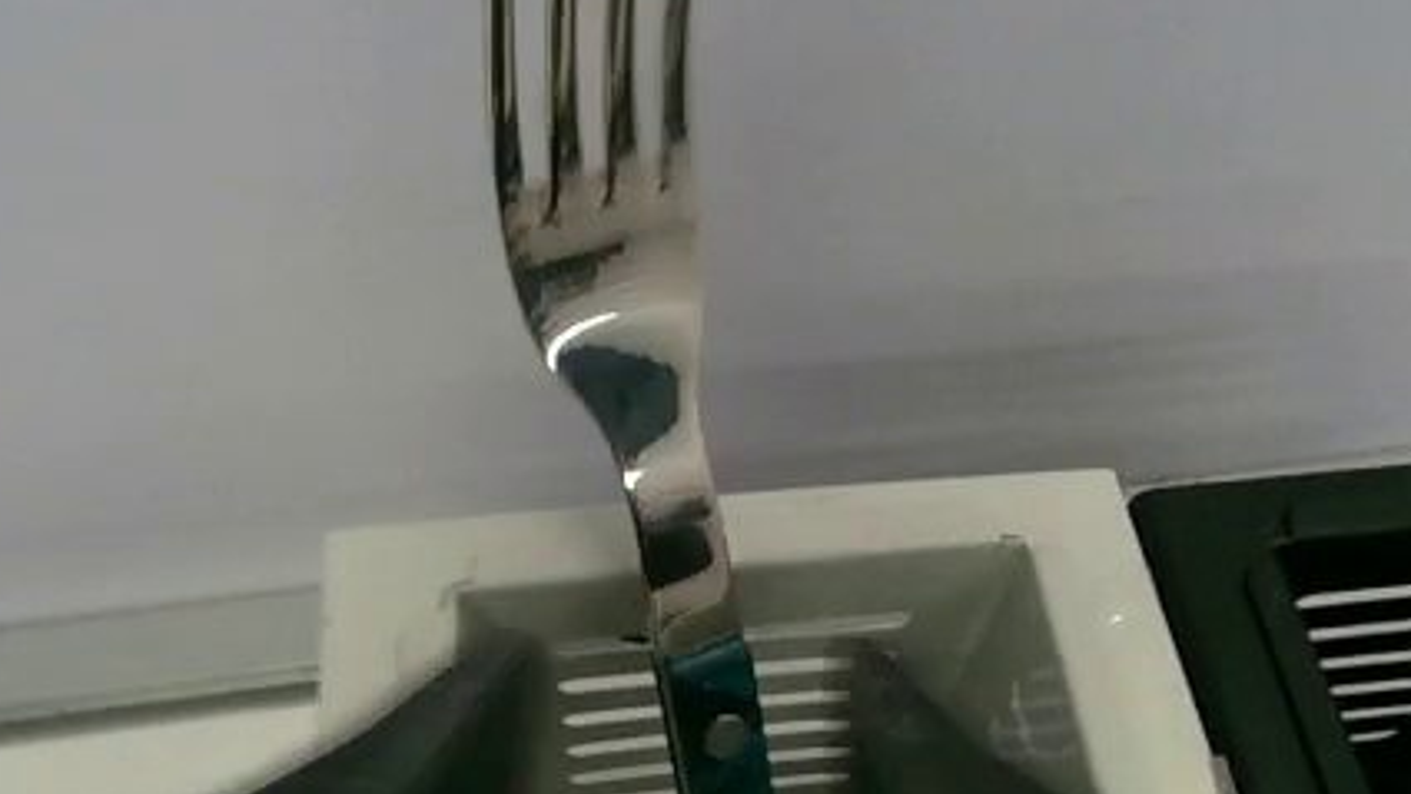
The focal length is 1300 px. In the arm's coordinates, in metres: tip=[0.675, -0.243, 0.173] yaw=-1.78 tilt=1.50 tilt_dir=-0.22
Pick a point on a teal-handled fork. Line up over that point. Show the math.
Teal-handled fork: pixel (645, 413)
Where the gripper would land: (683, 662)
Offset right in the image ≈ -0.006 m
Offset up in the image ≈ 0.009 m
Image right, in the arm's axes = (cos(yaw), sin(yaw)) = (cos(-1.78), sin(-1.78)) = (-0.208, -0.978)
Image up, in the arm's axes = (-sin(yaw), cos(yaw)) = (0.978, -0.208)
Move = offset right × image right + offset up × image up = -0.006 × (-0.208, -0.978) + 0.009 × (0.978, -0.208) = (0.010, 0.004) m
Target = tip + move = (0.675, -0.243) + (0.010, 0.004) = (0.685, -0.239) m
Distance to move = √(0.010² + 0.004²) = 0.011 m
Lined up to begin with (within 0.02 m)? 0.011 < 0.02, so yes
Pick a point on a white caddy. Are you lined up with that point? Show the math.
White caddy: pixel (413, 576)
Where the gripper would land: (683, 662)
Offset right in the image ≈ -0.033 m
Offset up in the image ≈ 0.012 m
Image right, in the arm's axes = (cos(yaw), sin(yaw)) = (cos(-1.78), sin(-1.78)) = (-0.208, -0.978)
Image up, in the arm's axes = (-sin(yaw), cos(yaw)) = (0.978, -0.208)
Move = offset right × image right + offset up × image up = -0.033 × (-0.208, -0.978) + 0.012 × (0.978, -0.208) = (0.019, 0.030) m
Target = tip + move = (0.675, -0.243) + (0.019, 0.030) = (0.694, -0.213) m
Distance to move = √(0.019² + 0.030²) = 0.036 m
Lined up (within 0.02 m)? 0.036 ≥ 0.02, so no
